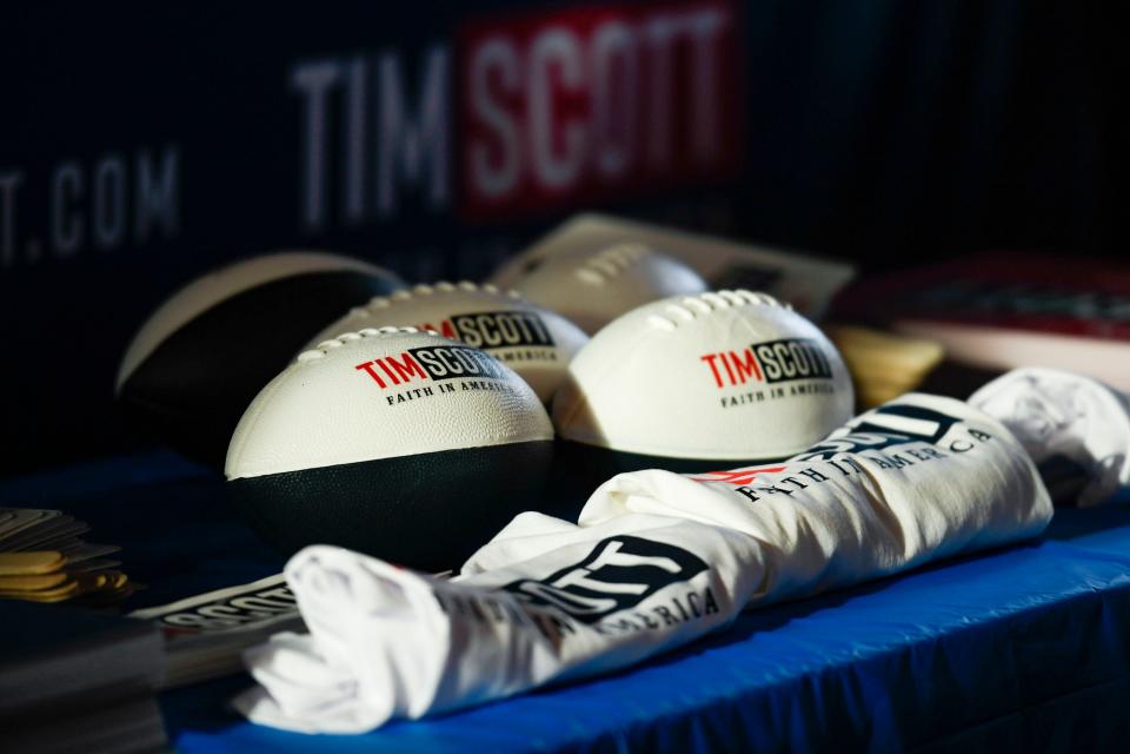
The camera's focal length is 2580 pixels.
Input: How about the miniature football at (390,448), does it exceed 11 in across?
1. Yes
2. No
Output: 2.
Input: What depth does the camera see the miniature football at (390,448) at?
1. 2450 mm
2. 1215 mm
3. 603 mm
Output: 2.
